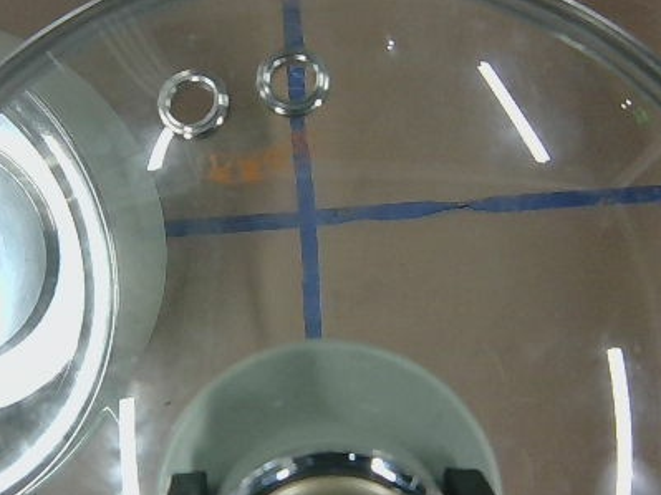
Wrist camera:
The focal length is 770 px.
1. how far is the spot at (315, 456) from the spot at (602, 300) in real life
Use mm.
373
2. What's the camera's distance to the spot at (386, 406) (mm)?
160
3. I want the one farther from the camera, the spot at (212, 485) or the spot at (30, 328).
spot at (30, 328)
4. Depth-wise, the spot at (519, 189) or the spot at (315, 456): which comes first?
spot at (315, 456)
